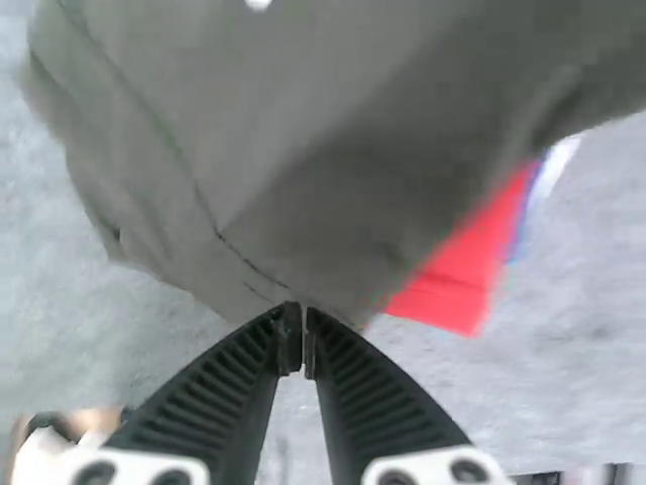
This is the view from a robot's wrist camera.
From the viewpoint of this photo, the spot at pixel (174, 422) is 8.5 cm away.
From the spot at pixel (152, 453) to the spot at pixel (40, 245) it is 18.7 cm.
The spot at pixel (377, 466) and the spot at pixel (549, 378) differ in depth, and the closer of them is the spot at pixel (377, 466).
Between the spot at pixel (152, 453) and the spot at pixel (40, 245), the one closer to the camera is the spot at pixel (152, 453).
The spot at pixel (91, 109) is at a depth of 19.1 cm.
